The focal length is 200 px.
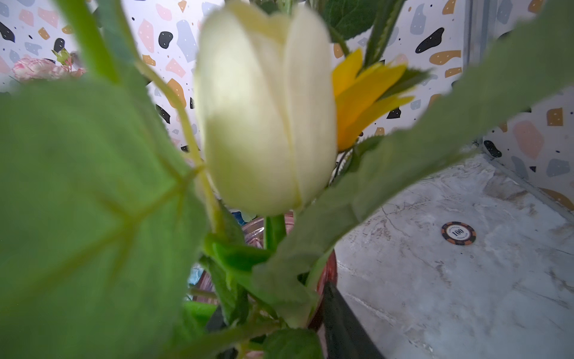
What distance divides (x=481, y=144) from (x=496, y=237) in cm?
24.0

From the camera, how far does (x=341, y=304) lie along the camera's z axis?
3.05 inches

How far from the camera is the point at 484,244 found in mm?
278

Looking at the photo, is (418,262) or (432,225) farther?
(432,225)

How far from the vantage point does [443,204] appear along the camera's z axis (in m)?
0.347

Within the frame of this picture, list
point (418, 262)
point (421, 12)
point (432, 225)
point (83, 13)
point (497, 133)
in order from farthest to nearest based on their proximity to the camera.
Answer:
1. point (497, 133)
2. point (421, 12)
3. point (432, 225)
4. point (418, 262)
5. point (83, 13)

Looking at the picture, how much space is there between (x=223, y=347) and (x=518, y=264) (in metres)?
0.365

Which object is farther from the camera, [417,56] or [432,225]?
[417,56]

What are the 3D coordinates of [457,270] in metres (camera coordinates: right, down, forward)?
(0.235, 0.115, 0.269)

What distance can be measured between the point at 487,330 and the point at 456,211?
0.165 meters

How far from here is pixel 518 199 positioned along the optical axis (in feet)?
0.994

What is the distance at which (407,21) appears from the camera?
0.376 meters

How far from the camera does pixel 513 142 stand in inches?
14.56

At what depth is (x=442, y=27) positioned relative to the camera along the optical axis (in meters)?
0.374

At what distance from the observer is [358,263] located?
330 millimetres

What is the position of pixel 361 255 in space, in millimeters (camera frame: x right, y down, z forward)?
(133, 122, 339)

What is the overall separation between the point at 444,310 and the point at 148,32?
0.687 metres
